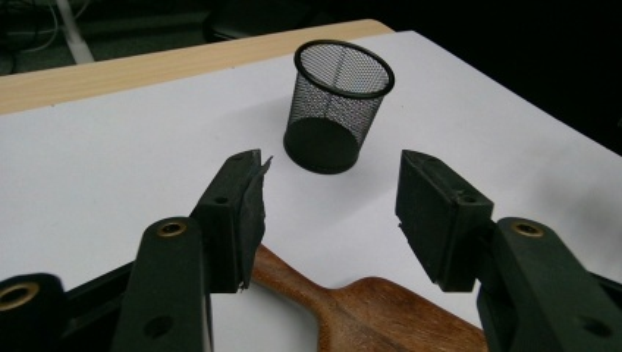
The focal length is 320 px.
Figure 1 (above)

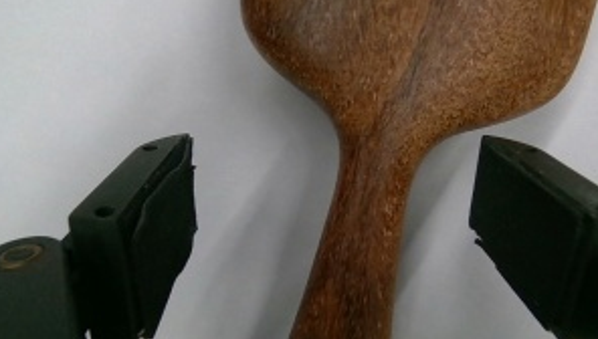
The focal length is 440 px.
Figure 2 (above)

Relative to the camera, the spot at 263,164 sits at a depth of 132 millimeters.
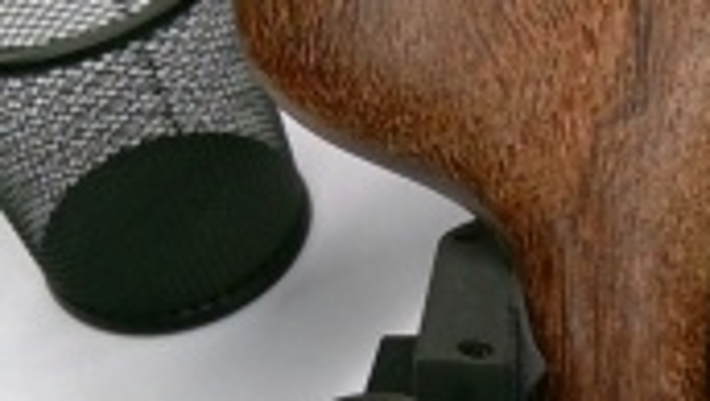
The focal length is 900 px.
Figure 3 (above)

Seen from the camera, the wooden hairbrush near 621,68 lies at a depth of 89 millimeters.
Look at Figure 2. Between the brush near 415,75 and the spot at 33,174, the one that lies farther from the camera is the spot at 33,174.
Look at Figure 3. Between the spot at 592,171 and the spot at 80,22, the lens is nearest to the spot at 592,171.
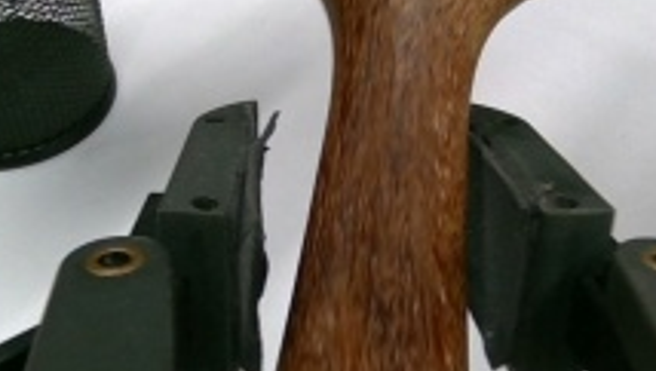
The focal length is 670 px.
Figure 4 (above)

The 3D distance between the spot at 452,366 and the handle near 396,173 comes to 23 millimeters.
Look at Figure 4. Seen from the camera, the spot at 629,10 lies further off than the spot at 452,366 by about 273 millimeters.
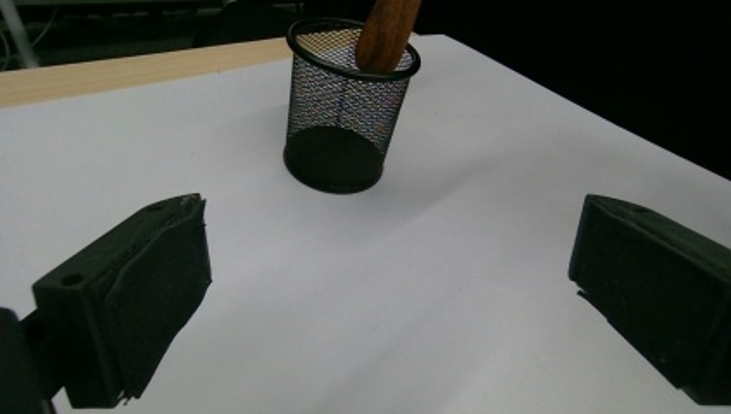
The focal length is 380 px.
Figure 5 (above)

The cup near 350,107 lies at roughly 239 millimeters from the camera.
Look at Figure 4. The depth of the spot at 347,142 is 77 millimeters.
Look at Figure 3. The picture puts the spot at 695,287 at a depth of 83 millimeters.
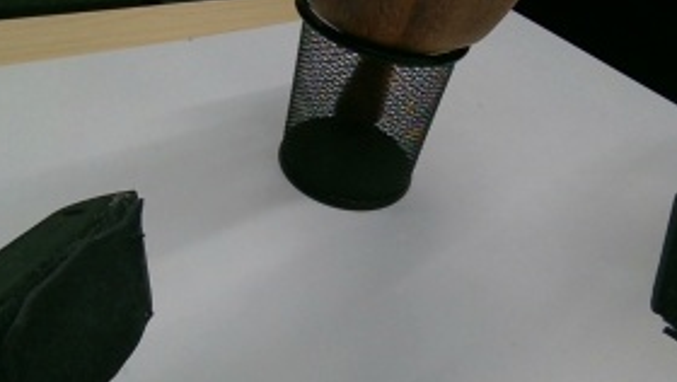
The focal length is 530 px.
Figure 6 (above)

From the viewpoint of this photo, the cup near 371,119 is 264 millimeters away.
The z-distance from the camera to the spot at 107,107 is 326 millimeters.
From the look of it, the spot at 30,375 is 63 millimeters from the camera.
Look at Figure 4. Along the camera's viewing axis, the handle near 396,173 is 76 millimeters out.
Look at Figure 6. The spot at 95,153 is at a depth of 294 millimeters.
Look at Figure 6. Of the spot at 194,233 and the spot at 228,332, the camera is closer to the spot at 228,332.
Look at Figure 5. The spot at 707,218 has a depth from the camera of 375 millimeters.
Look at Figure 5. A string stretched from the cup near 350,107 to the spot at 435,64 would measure 324 millimeters.
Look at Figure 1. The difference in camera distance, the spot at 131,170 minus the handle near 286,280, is 63 millimeters.
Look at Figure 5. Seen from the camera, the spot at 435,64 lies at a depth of 514 millimeters.
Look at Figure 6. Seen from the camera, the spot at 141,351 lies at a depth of 213 millimeters.
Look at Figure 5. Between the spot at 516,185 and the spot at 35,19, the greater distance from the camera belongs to the spot at 35,19.
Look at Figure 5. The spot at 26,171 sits 242 millimeters from the camera.
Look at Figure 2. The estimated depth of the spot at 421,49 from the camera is 95 millimeters.
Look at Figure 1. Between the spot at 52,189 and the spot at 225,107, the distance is 178 millimeters.
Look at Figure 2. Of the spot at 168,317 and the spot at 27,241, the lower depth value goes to the spot at 27,241.
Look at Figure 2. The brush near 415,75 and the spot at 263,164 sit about 54 millimeters from each other.
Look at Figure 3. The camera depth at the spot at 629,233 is 84 millimeters.
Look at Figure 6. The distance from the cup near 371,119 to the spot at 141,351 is 148 millimeters.
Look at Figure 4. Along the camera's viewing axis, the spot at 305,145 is 264 millimeters out.
